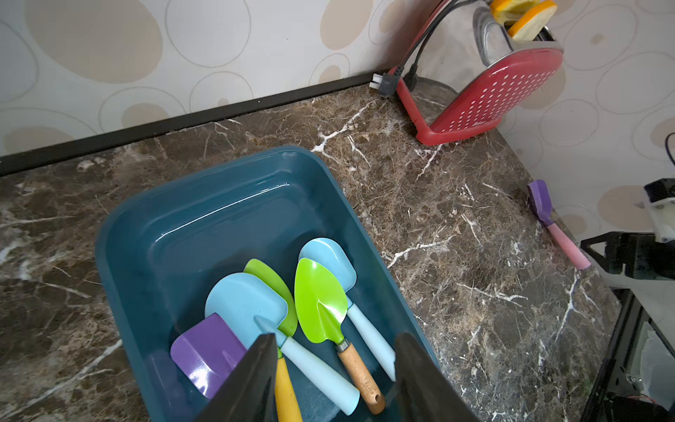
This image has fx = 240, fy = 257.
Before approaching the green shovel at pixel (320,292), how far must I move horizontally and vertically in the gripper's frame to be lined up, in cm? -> Left 1.9 cm, then down 13.5 cm
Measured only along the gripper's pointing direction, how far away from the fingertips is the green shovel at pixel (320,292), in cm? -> 16.2 cm
